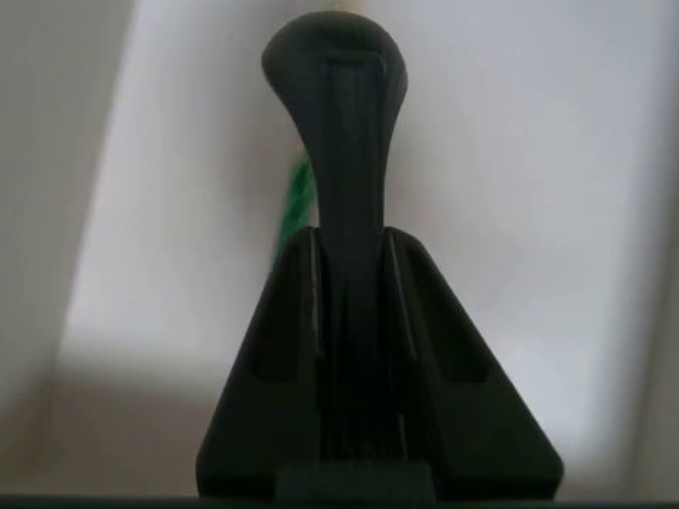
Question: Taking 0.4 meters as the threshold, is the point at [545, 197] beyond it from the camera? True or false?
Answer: False.

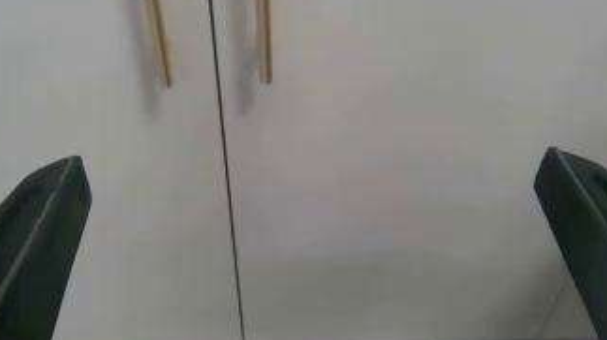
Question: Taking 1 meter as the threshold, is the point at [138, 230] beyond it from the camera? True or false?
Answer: False.

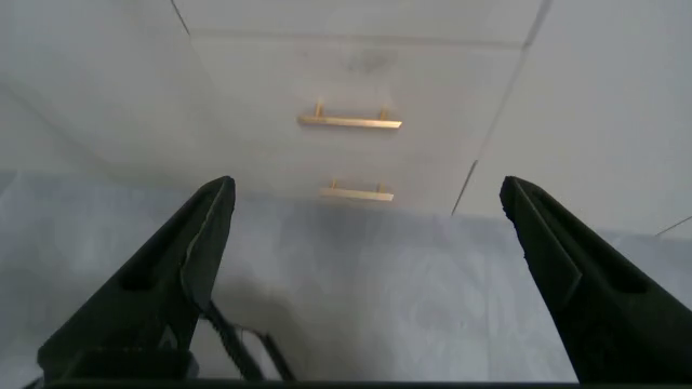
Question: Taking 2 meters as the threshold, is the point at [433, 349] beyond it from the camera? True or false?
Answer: False.

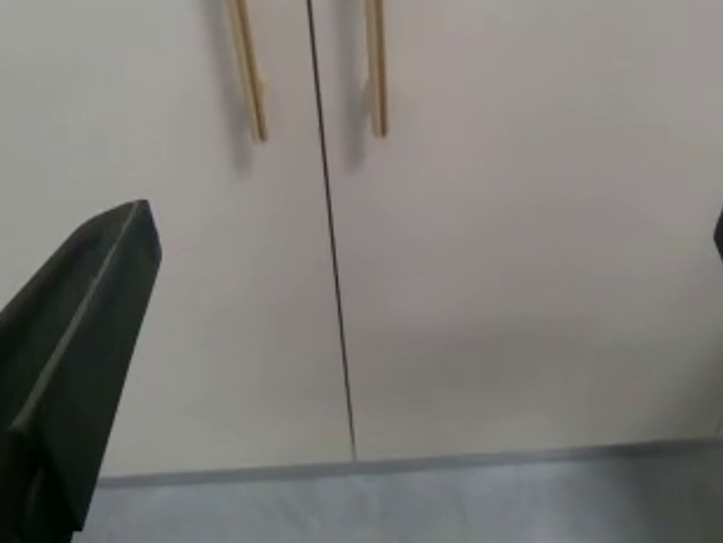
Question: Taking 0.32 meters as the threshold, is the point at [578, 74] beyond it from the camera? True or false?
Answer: True.

